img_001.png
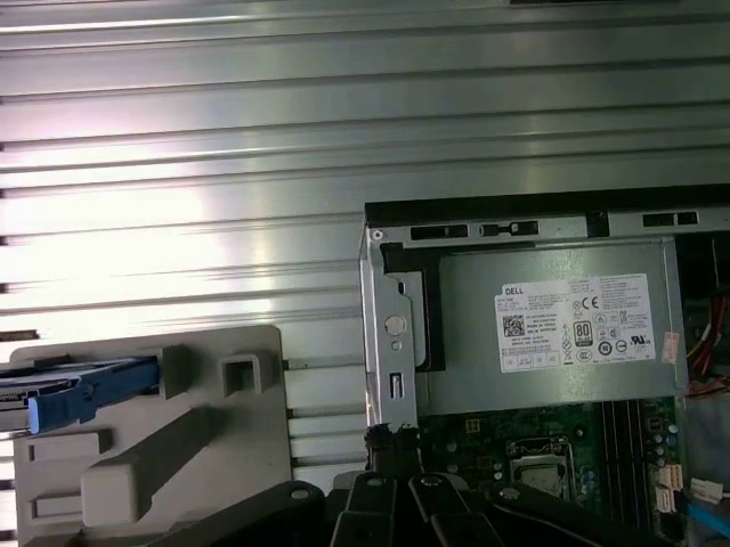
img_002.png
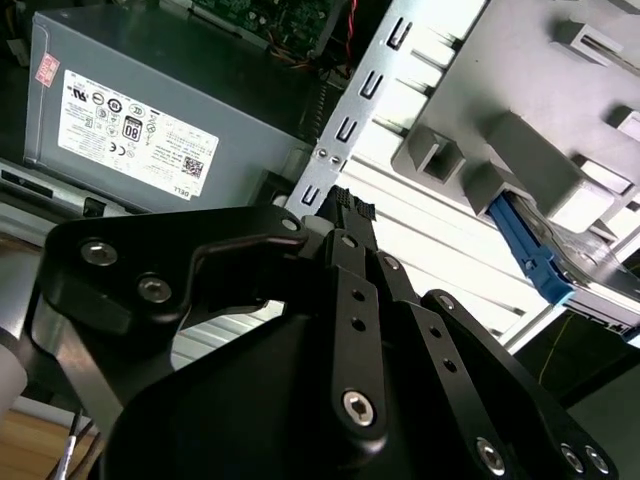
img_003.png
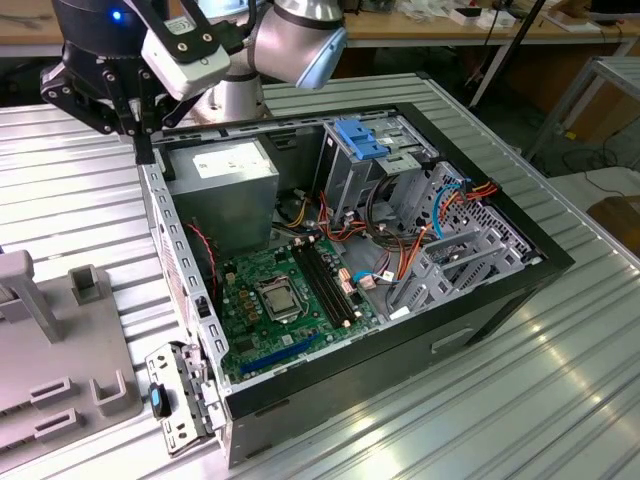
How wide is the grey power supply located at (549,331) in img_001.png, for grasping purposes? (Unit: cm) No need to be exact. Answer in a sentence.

The grey power supply located at (549,331) in img_001.png is approximately 8 centimetres in width.

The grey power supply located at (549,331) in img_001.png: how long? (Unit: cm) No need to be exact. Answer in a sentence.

The object referred to as the grey power supply located at (549,331) in img_001.png is roughly 12 centimetres long.

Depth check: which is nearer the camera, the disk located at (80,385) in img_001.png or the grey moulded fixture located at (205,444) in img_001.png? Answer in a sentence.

Comparing the disk located at (80,385) in img_001.png with the grey moulded fixture located at (205,444) in img_001.png, the nearer to the camera is the disk.

